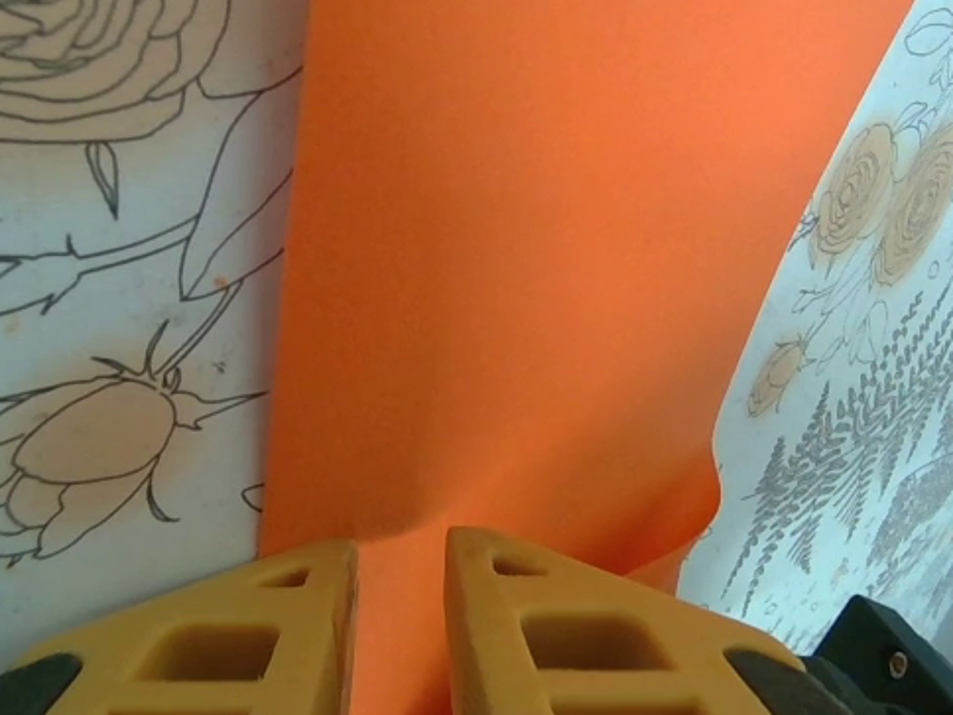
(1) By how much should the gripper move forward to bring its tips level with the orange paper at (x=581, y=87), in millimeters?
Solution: 13 millimeters
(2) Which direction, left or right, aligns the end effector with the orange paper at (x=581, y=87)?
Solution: Right
